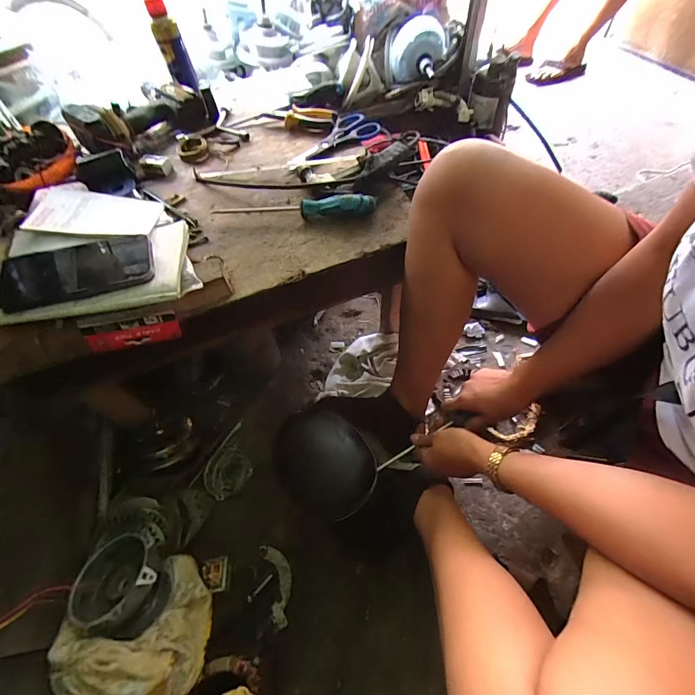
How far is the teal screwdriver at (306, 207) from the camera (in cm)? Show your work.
Edge pixels: (213, 212), (377, 205)
Physical size across the line of sight ≈ 24.7 cm
Size in the image = √((377 − 213)² + (212 − 205)²) = 164 px
Focal length ≈ 350 px
Depth = focal length × physical size / size in the image = 350 × 24.7 / 164 = 52.7 cm
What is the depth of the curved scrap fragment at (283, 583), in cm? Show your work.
Edge pixels: (271, 546), (284, 628)
Physical size across the line of sight ≈ 13.4 cm
Size in the image = √((284 − 271)² + (628 − 546)²) = 83 px
Depth = focal length × physical size / size in the image = 350 × 13.4 / 83 = 56.5 cm
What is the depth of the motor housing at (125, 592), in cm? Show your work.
Edge pixels: (124, 532), (124, 640)
Physical size across the line of sight ≈ 14.1 cm
Size in the image = 640 − 532 = 108 px
Depth = focal length × physical size / size in the image = 350 × 14.1 / 108 = 45.7 cm
